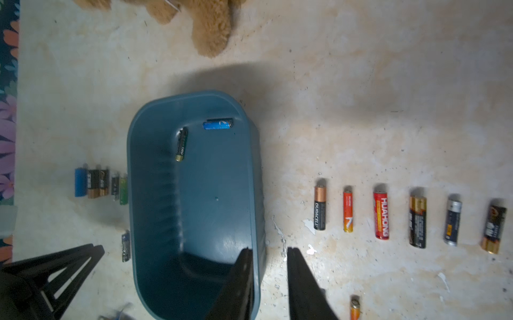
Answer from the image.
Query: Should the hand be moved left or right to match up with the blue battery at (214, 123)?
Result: left
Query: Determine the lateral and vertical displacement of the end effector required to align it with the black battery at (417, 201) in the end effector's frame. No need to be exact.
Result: right 16 centimeters, down 3 centimeters
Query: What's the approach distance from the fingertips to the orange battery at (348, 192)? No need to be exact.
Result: roughly 11 centimeters
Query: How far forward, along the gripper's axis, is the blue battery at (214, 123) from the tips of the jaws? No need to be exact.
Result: roughly 18 centimeters
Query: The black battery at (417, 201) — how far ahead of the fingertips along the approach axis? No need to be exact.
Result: roughly 9 centimeters
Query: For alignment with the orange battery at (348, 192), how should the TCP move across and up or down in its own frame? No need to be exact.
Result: right 9 centimeters, down 4 centimeters
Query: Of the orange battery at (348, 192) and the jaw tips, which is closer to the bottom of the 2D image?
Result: the jaw tips
